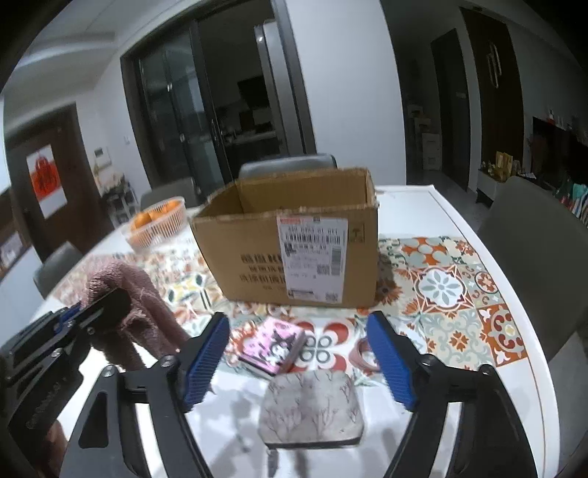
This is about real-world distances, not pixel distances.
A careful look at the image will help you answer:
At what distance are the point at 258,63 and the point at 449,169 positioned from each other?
3219 mm

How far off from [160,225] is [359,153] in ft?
3.96

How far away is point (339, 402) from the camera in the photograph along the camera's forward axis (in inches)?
6.69

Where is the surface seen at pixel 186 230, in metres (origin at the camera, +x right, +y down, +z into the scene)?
(-0.339, -0.069, 0.637)

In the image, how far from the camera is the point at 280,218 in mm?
229

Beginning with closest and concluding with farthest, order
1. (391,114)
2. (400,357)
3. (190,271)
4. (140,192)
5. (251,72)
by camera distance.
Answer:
(400,357), (190,271), (391,114), (140,192), (251,72)

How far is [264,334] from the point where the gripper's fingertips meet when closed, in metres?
0.14

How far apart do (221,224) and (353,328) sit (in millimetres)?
204

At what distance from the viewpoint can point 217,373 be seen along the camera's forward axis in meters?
0.24

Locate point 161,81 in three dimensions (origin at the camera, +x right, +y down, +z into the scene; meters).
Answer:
(-1.138, -1.437, 1.228)

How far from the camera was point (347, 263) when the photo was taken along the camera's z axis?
0.807 feet

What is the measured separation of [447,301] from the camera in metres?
0.26

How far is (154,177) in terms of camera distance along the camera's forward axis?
1735mm

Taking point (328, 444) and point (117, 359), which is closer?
point (117, 359)

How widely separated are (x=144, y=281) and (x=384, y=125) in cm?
144.9

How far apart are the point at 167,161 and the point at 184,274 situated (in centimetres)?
179.7

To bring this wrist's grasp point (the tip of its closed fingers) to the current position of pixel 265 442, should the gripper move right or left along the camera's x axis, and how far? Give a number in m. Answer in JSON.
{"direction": "left", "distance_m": 0.031}

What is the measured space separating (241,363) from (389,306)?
20.6 cm

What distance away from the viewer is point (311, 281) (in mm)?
276

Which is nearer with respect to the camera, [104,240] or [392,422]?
[392,422]

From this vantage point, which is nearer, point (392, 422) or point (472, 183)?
point (392, 422)

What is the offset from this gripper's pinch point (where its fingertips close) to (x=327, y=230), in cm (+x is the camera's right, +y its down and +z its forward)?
(2.9, -5.9, 9.7)

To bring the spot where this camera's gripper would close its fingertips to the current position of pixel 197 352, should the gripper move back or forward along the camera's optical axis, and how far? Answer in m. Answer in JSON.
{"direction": "back", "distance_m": 0.052}

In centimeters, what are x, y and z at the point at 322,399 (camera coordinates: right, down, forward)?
(2.3, 13.4, 17.7)

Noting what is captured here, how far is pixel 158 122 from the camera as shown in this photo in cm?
146.7

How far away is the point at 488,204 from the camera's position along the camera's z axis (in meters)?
1.67

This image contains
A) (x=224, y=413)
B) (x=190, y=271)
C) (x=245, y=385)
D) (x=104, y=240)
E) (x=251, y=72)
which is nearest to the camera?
(x=224, y=413)
